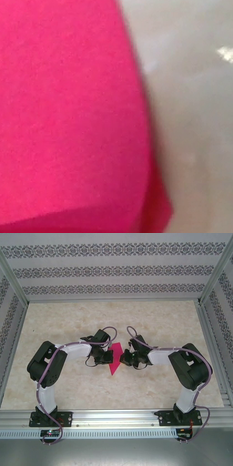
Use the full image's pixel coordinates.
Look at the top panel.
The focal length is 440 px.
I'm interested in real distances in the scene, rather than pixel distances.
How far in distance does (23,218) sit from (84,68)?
0.039 meters

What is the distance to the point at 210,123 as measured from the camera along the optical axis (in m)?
0.065

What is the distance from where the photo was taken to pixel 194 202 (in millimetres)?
69

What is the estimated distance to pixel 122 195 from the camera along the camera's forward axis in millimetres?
75

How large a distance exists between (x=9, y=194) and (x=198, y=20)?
2.21 inches

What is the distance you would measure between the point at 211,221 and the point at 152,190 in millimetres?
11

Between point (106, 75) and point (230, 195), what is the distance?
2.7cm

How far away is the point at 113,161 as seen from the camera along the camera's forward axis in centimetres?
7.5

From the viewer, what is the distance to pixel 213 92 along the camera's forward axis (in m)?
0.064

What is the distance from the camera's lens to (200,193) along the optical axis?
69 millimetres

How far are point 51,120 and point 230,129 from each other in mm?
34

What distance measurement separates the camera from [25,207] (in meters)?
0.092

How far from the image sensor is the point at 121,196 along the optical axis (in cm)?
7.6

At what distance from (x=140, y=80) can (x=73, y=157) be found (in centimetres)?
2.0

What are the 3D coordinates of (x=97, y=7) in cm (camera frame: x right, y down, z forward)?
(-0.3, -1.7, 7.1)

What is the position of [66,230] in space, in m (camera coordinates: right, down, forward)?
(-0.010, 0.023, 0.086)

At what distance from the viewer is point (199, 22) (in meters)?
0.063

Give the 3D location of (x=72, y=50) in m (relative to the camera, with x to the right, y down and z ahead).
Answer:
(-0.008, -0.011, 0.076)
